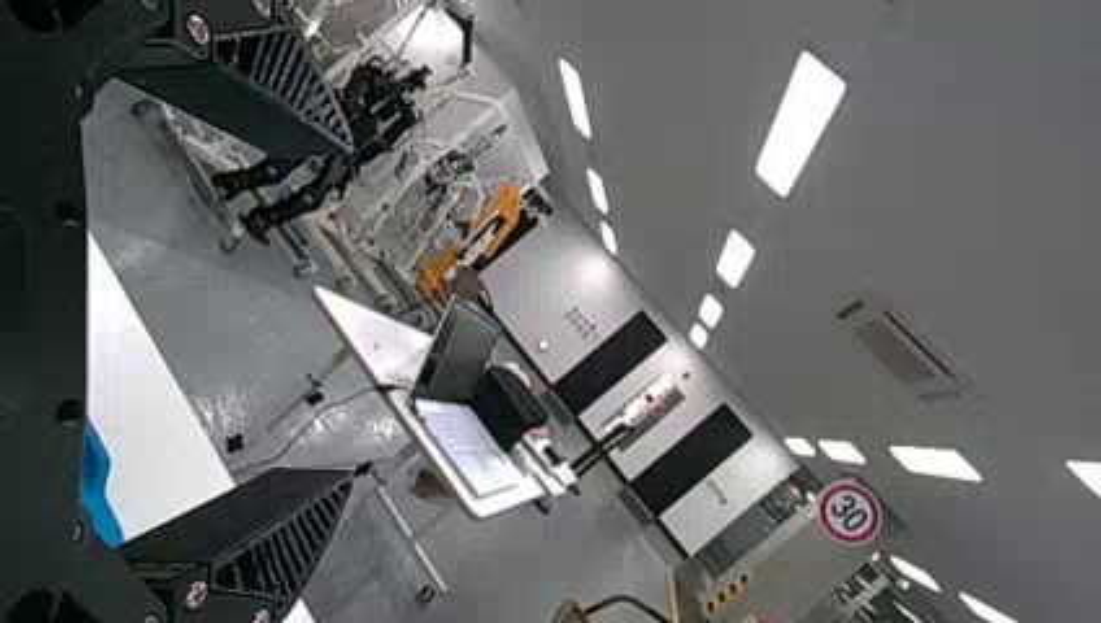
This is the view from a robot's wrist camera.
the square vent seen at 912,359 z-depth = 12 feet
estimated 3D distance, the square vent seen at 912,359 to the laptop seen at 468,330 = 12 feet
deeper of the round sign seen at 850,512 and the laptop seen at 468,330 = the round sign
